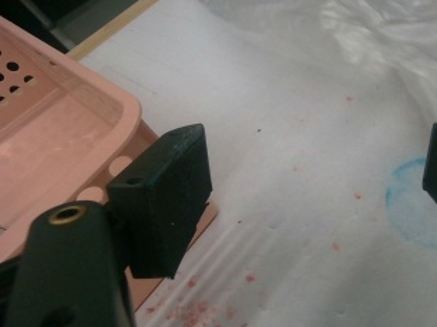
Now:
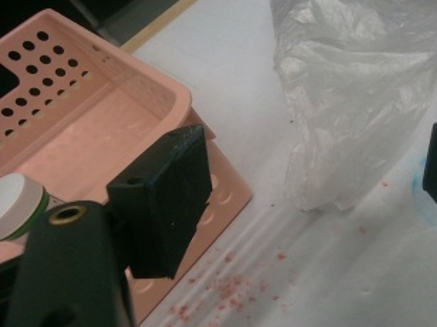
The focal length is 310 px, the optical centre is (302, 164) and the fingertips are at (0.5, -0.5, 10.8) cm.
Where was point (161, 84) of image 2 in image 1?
[108, 94]
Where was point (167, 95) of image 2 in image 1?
[115, 106]
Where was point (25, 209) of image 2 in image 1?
out of view
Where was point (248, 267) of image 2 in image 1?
[214, 292]
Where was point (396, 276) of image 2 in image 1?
[372, 296]
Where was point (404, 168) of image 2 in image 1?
[378, 179]
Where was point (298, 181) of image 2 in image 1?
[267, 194]
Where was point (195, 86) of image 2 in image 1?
[146, 97]
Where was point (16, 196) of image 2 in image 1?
out of view
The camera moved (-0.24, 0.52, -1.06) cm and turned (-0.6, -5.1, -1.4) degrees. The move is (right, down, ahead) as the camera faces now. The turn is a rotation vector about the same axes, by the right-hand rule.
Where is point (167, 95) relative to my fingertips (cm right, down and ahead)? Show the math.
Same point in image 1: (115, 106)
Lens distortion: small, but the shift is too small to rely on once the turn is undone
Depth ≈ 15.2 cm
Right of the camera = (x − centre x) × depth / focal length = (167 − 302) × 15.2 / 310 = -6.6 cm
Down from the camera = (y − centre y) × depth / focal length = (95 − 164) × 15.2 / 310 = -3.4 cm
Offset = (right, down, depth) − fingertips = (-6.6, -3.4, 15.2) − (0.5, -0.5, 10.8) = (-7.1, -2.9, 4.4) cm
Between the fingers? no
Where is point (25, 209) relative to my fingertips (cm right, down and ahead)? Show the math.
Same point in image 1: out of view, so can't triangulate
Depth ≈ 18.0 cm
Right of the camera = (x − centre x) × depth / focal length = (25 − 302) × 18.0 / 310 = -16.1 cm
Down from the camera = (y − centre y) × depth / focal length = (209 − 164) × 18.0 / 310 = 2.6 cm
Offset = (right, down, depth) − fingertips = (-16.1, 2.6, 18.0) − (0.5, -0.5, 10.8) = (-16.6, 3.1, 7.2) cm
Between the fingers? no
